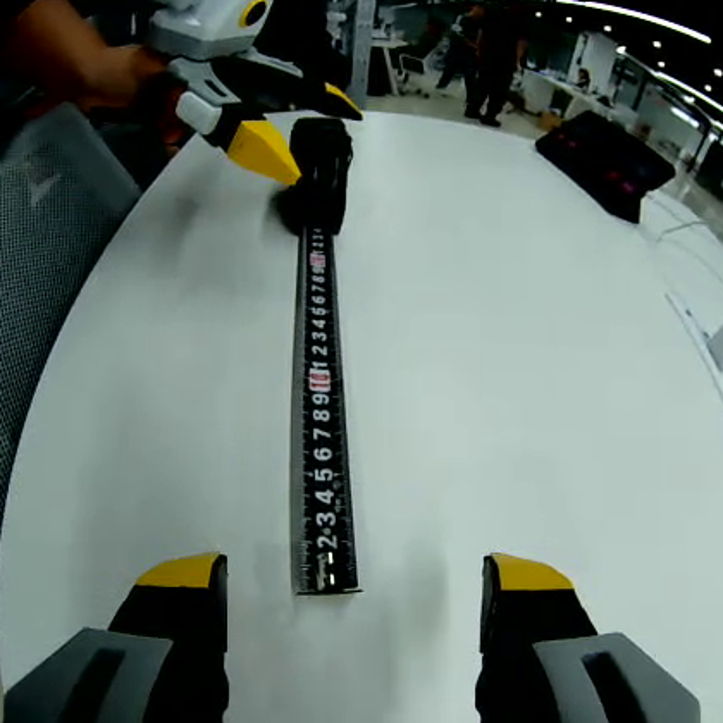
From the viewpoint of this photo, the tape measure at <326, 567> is 13 cm away.
